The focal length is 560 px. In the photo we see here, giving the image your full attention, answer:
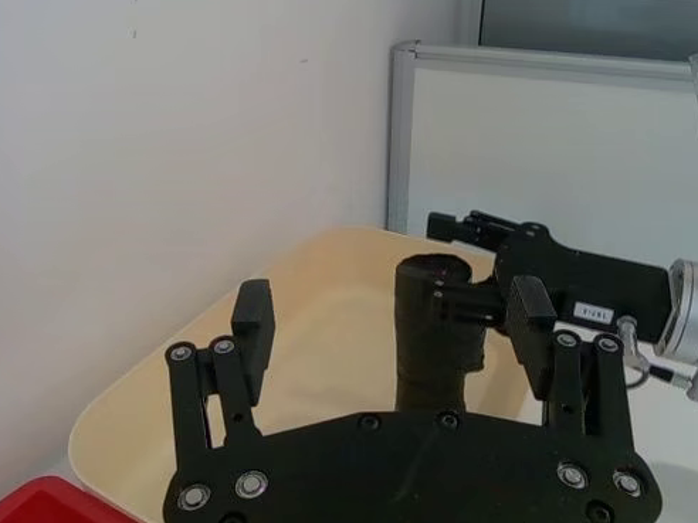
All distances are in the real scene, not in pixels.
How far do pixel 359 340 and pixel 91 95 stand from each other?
0.305 meters

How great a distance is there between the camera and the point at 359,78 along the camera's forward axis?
71.8 centimetres

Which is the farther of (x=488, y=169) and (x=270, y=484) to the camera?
(x=488, y=169)

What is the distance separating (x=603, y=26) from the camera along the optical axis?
34.33 inches

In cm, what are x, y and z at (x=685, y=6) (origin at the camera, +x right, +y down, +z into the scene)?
(51.5, -39.2, 80.7)

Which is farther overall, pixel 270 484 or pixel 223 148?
pixel 223 148

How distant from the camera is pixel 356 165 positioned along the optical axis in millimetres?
768

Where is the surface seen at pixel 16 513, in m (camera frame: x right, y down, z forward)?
(-0.176, 0.134, 0.311)

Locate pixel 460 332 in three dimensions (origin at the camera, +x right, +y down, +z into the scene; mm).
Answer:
(67, 42, 333)

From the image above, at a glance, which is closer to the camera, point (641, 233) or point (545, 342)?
point (545, 342)

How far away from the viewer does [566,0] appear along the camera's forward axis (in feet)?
2.891

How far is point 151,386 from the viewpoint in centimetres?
40.9

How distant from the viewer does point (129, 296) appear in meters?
0.465

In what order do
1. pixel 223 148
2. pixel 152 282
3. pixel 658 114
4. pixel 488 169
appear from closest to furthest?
pixel 152 282, pixel 223 148, pixel 658 114, pixel 488 169

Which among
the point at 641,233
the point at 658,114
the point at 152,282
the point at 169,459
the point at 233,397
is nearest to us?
the point at 233,397

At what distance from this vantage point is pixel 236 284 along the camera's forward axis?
590 millimetres

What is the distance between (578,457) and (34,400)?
1.346 feet

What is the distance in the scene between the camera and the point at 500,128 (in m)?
0.752

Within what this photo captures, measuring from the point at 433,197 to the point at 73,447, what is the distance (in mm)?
624

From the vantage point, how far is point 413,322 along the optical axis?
339mm

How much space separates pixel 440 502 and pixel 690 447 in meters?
0.431

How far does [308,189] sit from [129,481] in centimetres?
38.2

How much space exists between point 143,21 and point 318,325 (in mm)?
306
